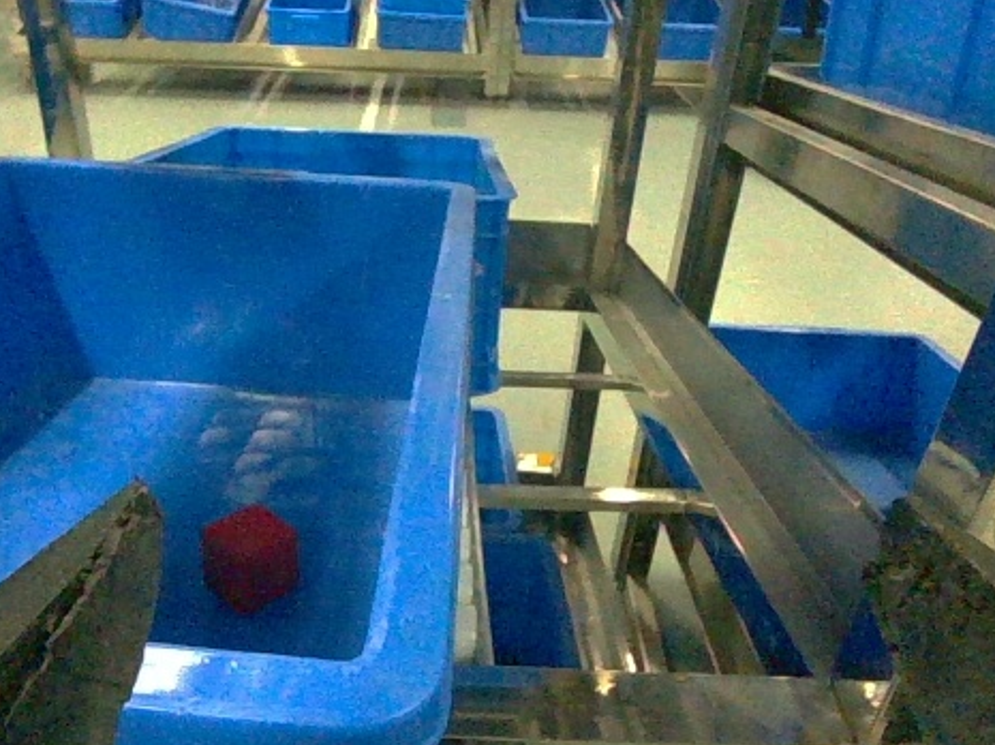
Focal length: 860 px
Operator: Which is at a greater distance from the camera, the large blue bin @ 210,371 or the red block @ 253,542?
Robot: Farther: the large blue bin
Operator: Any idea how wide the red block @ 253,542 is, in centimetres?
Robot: Close to 5 cm.
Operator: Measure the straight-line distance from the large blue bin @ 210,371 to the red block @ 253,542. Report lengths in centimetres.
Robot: About 25 cm.
